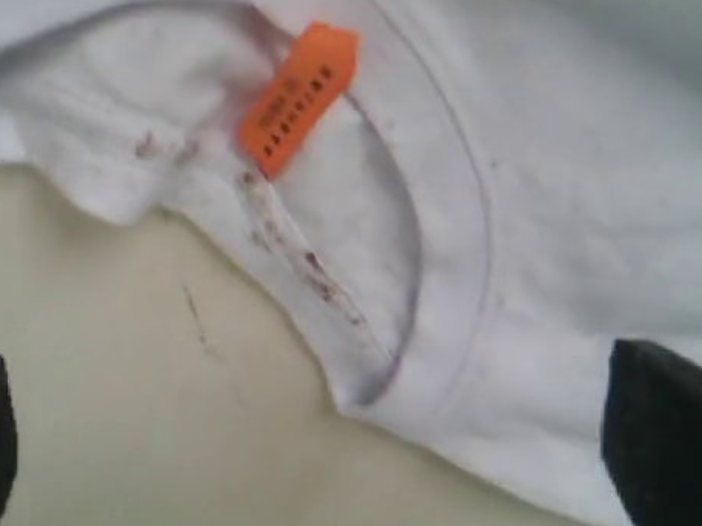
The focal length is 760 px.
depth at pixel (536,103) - 18.3 cm
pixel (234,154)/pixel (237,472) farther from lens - pixel (237,472)
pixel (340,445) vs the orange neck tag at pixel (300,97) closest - the orange neck tag at pixel (300,97)
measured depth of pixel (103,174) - 20.3 cm
